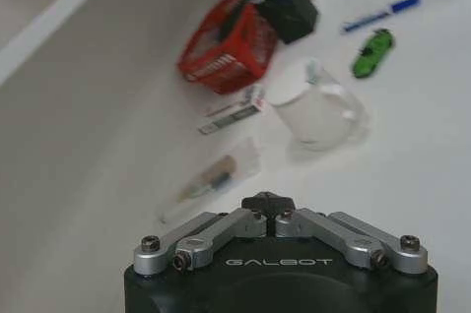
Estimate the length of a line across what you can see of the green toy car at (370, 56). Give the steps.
Physical span ≈ 8.2 cm
Endpoints: (356, 76), (389, 31)
Span in the image = √((389 − 356)² + (76 − 31)²) = 56 px
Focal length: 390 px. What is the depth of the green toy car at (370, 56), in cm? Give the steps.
Distance from the camera = focal length × physical span / span in the image = 390 × 8.2 / 56 = 57.1 cm
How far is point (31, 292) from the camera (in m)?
0.516
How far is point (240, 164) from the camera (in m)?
0.616
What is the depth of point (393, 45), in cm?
56.6
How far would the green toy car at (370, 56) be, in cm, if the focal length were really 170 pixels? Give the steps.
Distance from the camera = focal length × physical span / span in the image = 170 × 8.2 / 56 = 24.9 cm
